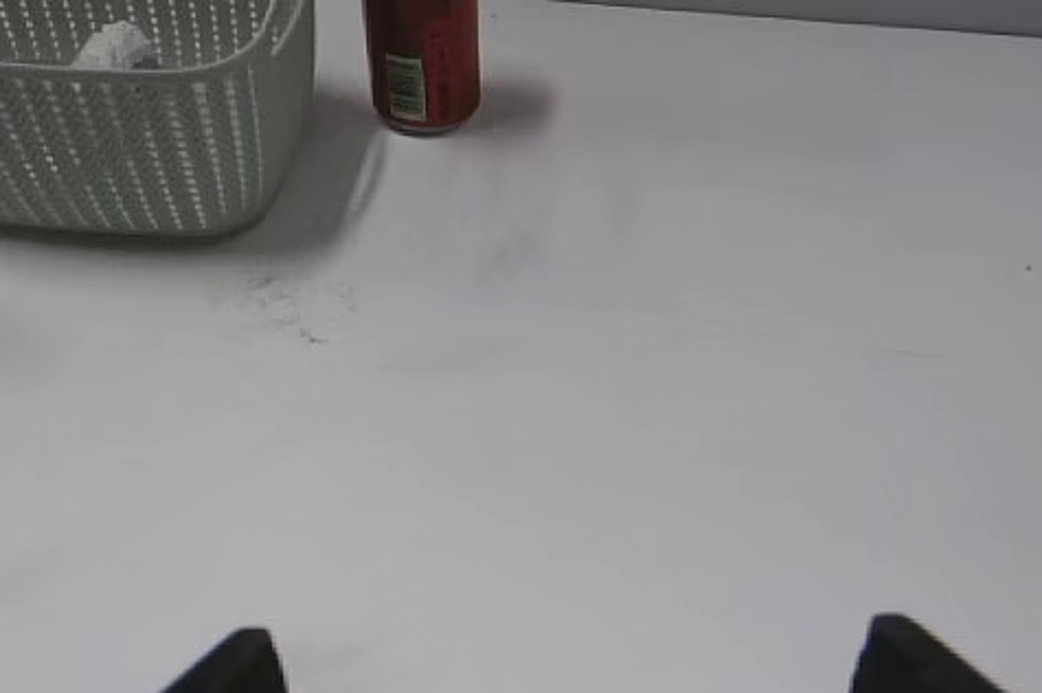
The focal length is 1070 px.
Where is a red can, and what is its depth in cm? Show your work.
Location: (420, 55)
Opposite edges: (369, 67), (479, 67)
Size in the image = 479 - 369 = 110 px
Real size ≈ 5.3 cm
Distance from the camera = focal length · real size / size in the image = 1070 · 5.3 / 110 = 51.6 cm
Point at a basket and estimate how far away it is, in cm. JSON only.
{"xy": [99, 132], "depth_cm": 42.7}
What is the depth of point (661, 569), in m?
0.38
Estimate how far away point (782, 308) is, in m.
0.47
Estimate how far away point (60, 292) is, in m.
0.46
